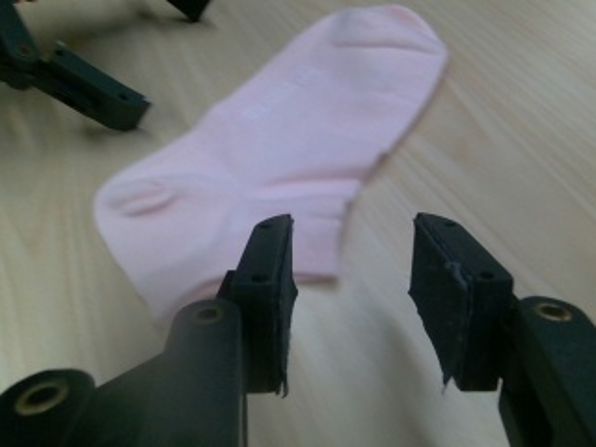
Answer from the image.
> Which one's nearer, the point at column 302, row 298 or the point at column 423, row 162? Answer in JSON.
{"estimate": "point at column 302, row 298"}
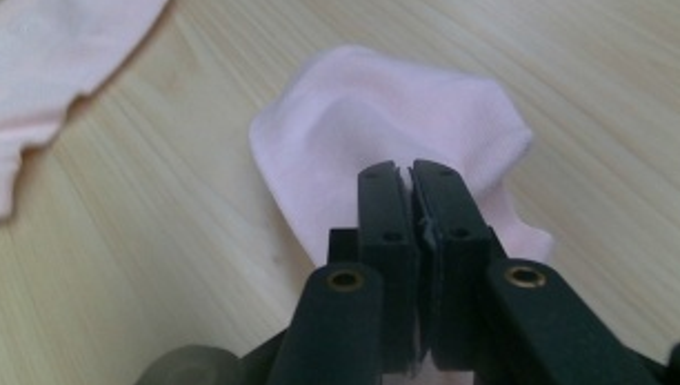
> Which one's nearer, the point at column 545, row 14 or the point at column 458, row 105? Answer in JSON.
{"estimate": "point at column 458, row 105"}
